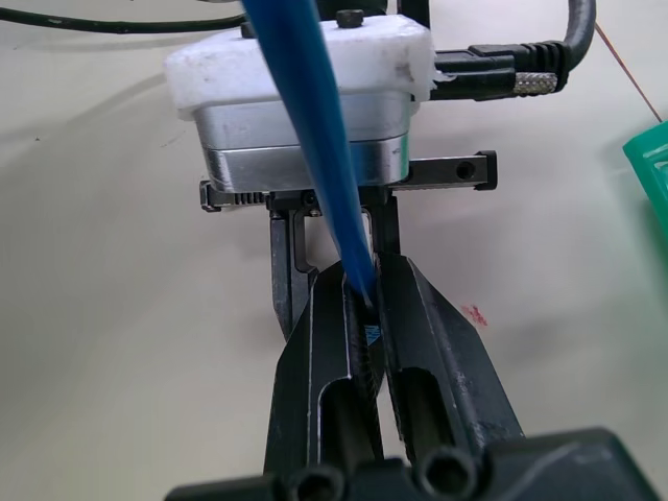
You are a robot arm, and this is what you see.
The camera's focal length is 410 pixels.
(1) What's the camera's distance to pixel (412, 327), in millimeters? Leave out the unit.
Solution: 69
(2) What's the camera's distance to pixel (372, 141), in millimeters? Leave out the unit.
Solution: 88
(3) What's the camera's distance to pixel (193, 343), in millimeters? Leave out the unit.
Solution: 178
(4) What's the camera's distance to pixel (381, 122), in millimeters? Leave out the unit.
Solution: 86
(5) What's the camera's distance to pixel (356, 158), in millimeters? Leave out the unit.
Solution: 90
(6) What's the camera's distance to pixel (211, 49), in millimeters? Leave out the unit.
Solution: 81
